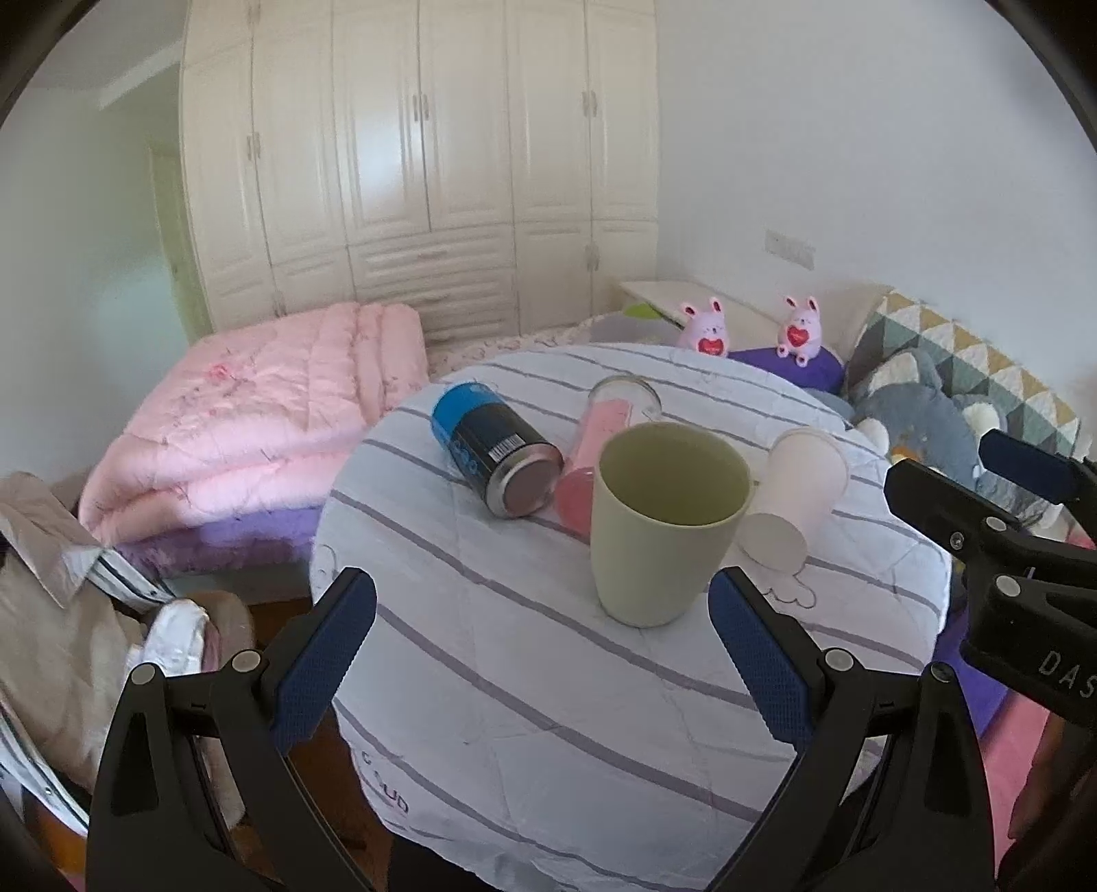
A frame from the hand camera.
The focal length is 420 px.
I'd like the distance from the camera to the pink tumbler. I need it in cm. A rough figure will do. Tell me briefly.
32 cm or so.

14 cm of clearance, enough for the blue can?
yes

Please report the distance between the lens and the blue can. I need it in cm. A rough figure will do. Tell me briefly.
The depth is 28 cm.

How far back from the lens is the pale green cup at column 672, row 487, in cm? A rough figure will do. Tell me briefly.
The depth is 23 cm.

